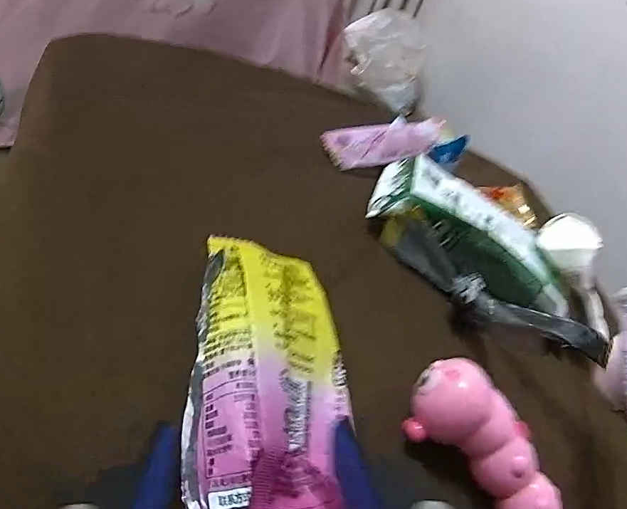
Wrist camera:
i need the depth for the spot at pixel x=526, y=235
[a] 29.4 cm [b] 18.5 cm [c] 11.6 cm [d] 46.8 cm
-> [a]
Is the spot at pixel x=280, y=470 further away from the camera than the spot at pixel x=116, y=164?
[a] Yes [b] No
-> [b]
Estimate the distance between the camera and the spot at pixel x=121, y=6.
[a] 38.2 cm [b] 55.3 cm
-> [a]
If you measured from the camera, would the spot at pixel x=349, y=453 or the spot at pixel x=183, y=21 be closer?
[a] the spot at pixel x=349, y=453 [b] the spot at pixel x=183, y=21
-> [a]
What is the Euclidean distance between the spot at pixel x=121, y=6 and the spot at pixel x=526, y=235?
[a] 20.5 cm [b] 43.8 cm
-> [b]
